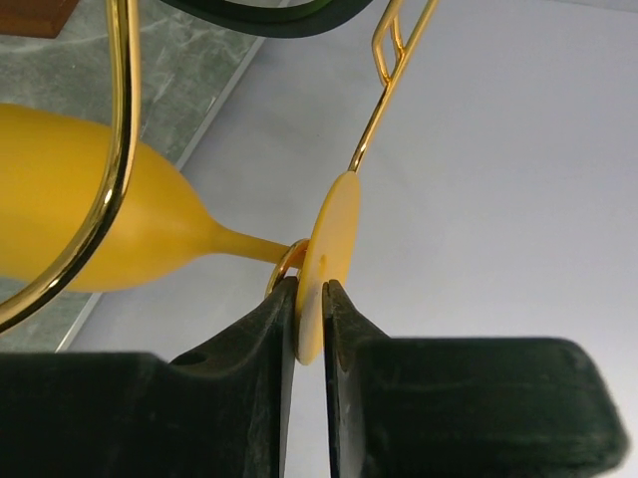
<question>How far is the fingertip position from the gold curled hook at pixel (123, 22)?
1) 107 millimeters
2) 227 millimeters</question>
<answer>1</answer>
